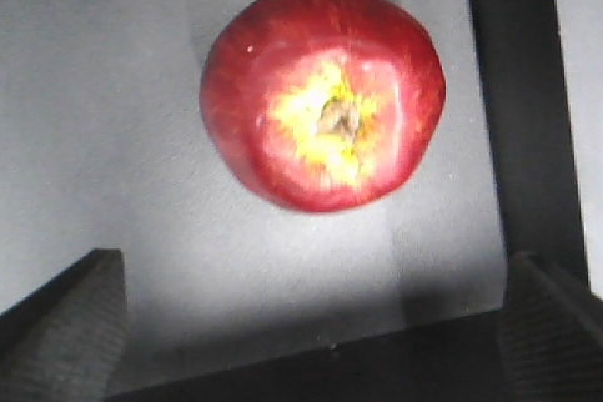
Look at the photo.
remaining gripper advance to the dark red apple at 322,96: 0.059 m
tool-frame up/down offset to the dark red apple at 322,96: up 0.022 m
